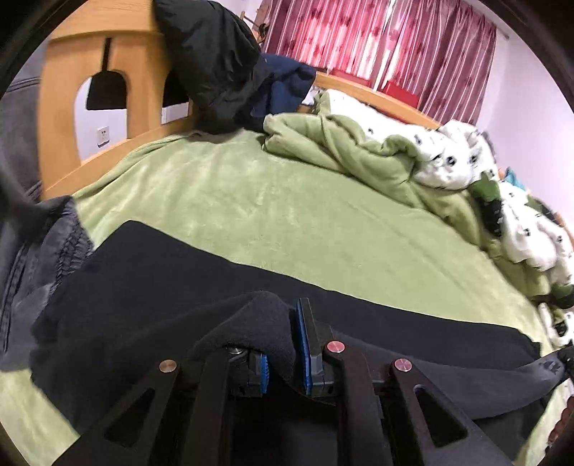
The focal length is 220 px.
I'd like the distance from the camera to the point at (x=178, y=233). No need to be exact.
267 millimetres

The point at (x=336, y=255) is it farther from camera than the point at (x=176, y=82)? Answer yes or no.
No

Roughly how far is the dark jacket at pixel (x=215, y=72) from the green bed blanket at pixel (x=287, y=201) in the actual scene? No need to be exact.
366 millimetres

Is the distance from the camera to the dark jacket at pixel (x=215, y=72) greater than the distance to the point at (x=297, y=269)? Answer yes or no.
Yes

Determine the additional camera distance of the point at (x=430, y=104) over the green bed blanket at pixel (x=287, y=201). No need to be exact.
1040 millimetres

